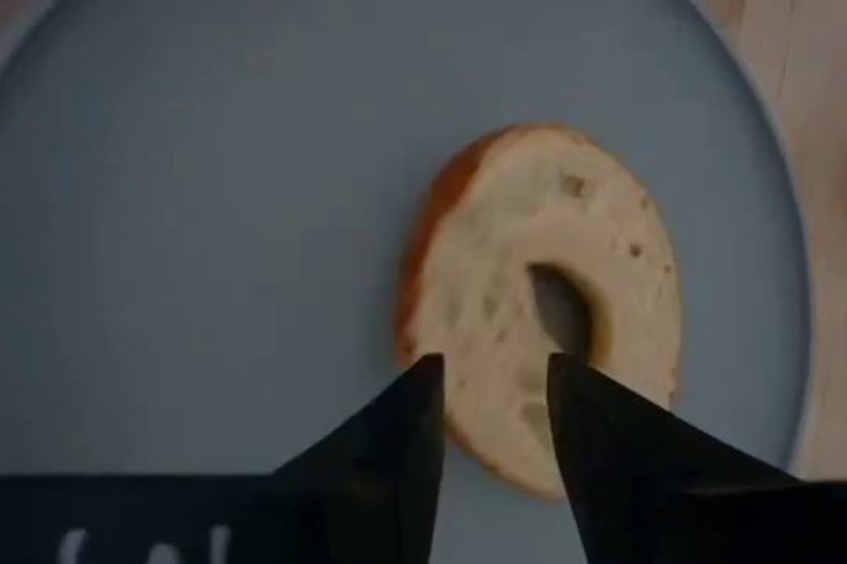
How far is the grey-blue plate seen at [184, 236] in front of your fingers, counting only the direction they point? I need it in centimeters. Roughly 3.3 centimetres
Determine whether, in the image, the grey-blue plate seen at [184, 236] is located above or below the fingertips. Above
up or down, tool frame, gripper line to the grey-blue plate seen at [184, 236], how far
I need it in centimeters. Up: 2.3 centimetres
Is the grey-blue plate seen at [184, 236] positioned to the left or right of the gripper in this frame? Left
